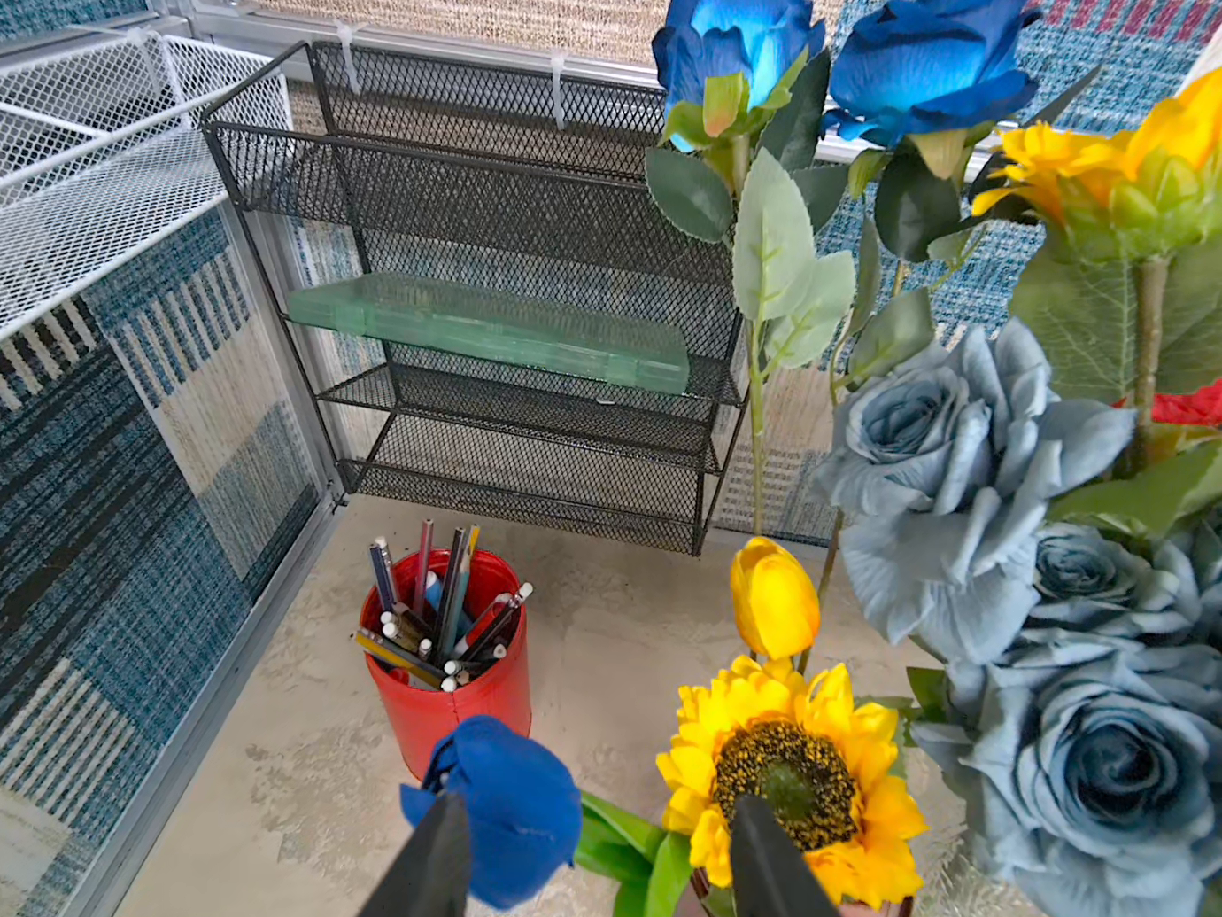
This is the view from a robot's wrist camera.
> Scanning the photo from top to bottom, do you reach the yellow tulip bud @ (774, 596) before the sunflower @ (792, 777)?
yes
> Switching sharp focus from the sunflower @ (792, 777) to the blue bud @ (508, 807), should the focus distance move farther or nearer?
nearer
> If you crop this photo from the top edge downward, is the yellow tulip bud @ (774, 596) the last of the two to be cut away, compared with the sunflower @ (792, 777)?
no
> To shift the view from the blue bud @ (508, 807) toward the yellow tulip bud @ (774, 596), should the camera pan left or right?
right
